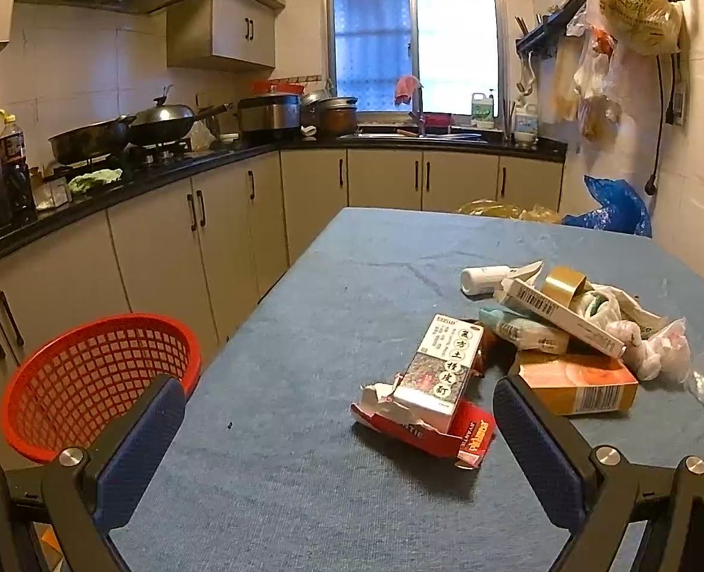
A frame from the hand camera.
Q: If I'm looking through this camera, how far away is the surface at (141, 59)? Report lengths in m. A rough figure will do. Return JSON.
A: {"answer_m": 1.3}
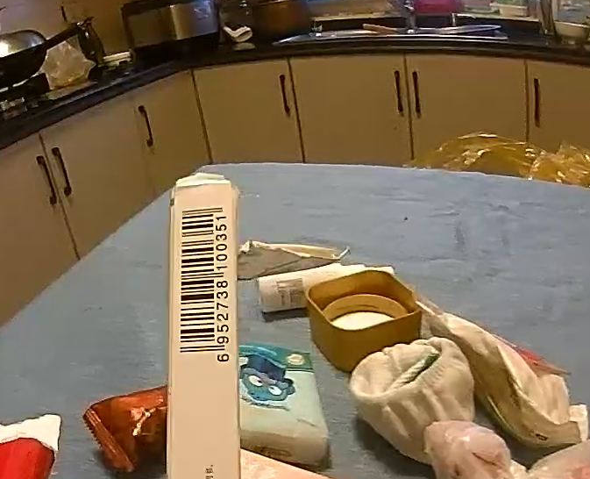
Q: If I'm looking through this camera, how far away is the surface at (553, 97)? Report lengths in m. A rough figure will do. Return JSON.
A: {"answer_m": 1.4}
